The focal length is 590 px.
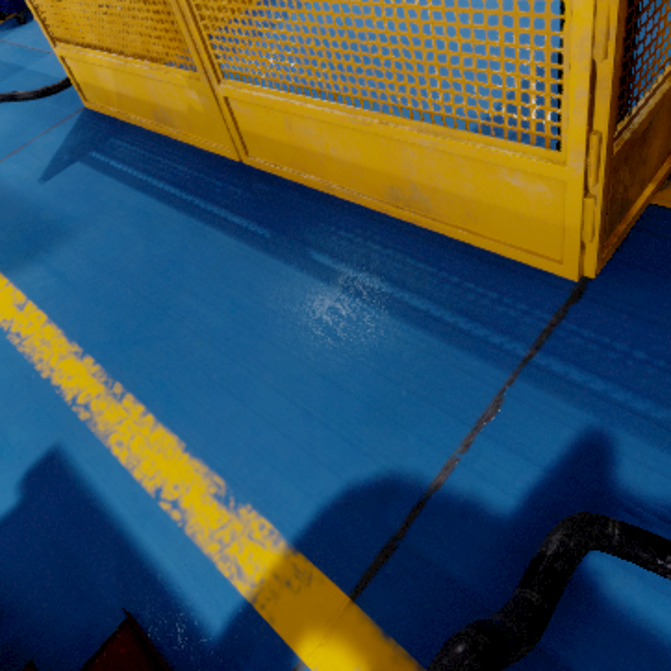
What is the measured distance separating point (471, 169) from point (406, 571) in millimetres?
1404

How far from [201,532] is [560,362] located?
132cm

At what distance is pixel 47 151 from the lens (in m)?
4.08

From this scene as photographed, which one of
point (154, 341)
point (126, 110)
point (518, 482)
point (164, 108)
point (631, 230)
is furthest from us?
point (126, 110)

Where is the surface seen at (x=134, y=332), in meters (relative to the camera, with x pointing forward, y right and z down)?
(2.66, -0.92, -0.02)

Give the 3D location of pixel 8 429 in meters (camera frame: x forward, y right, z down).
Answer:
(2.47, -1.37, 0.38)

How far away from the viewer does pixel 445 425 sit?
2.06 m

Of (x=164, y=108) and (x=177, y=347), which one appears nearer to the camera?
(x=177, y=347)

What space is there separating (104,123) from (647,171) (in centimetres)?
359

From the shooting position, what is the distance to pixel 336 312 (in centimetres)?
247

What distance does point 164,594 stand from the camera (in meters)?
1.91

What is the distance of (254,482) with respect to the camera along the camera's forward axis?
208 centimetres

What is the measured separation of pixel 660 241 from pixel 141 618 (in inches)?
87.8

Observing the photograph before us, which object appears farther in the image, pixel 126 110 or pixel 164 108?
pixel 126 110

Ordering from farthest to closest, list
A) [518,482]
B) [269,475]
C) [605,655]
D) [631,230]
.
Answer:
1. [631,230]
2. [269,475]
3. [518,482]
4. [605,655]

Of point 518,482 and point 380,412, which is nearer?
point 518,482

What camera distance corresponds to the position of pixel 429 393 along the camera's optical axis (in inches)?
84.4

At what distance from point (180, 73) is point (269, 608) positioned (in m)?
2.71

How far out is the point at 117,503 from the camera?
2.14 meters

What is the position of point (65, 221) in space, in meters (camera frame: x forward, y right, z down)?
(3.40, -1.63, -0.69)

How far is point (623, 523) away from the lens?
5.55 ft

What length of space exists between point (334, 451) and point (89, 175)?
270cm

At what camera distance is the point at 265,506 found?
2016mm
